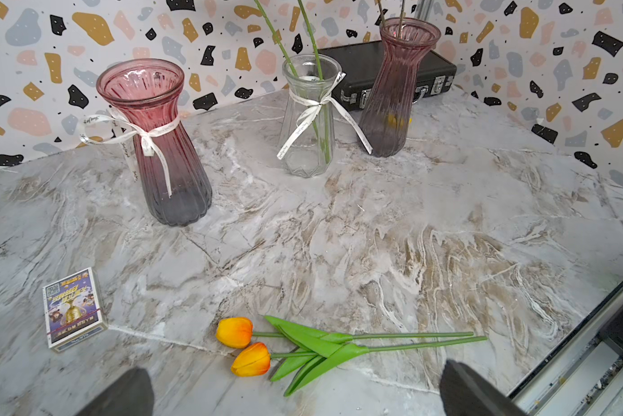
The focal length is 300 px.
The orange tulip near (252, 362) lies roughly 28 cm from the fingertips.
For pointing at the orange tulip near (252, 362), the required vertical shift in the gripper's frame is down.
